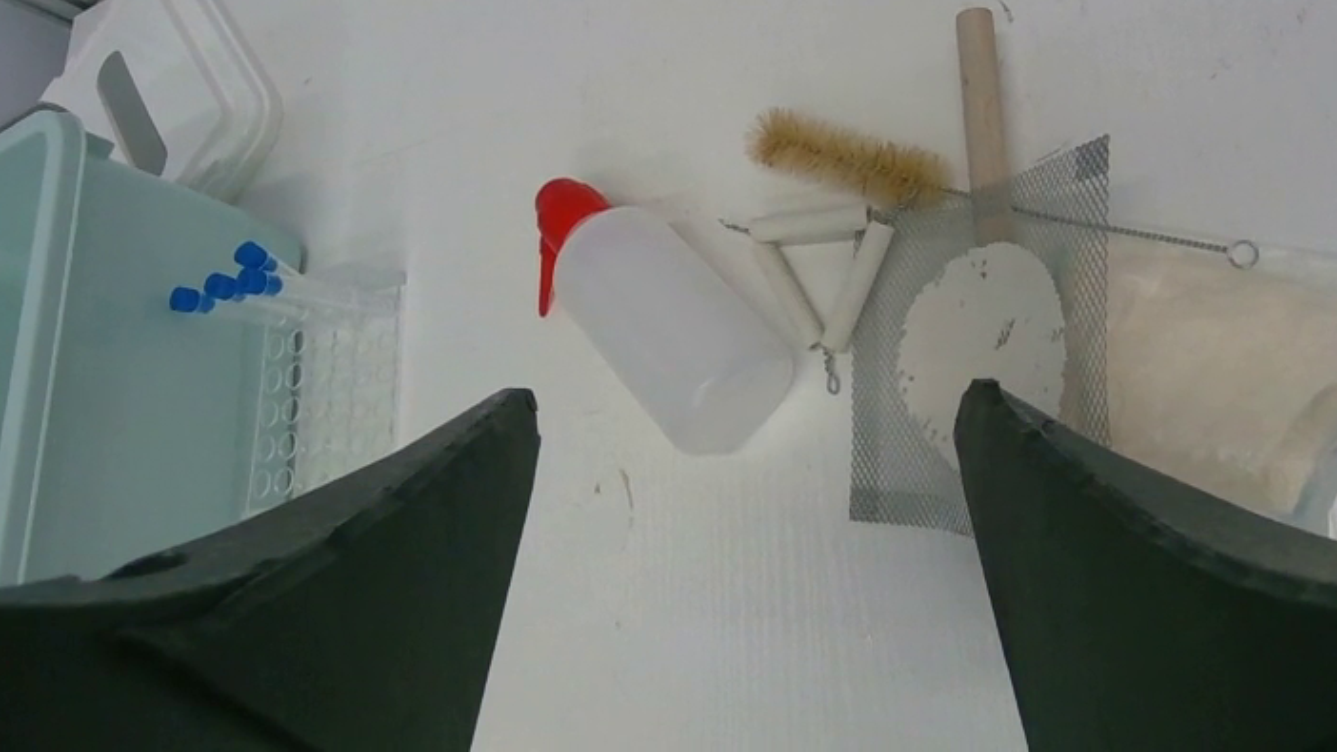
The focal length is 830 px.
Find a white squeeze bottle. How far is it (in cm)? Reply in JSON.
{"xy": [688, 343], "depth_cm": 31.8}
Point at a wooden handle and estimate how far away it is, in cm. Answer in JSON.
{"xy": [974, 23], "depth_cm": 31.8}
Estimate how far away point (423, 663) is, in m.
0.097
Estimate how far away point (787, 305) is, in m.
0.354
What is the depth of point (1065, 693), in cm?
9.9
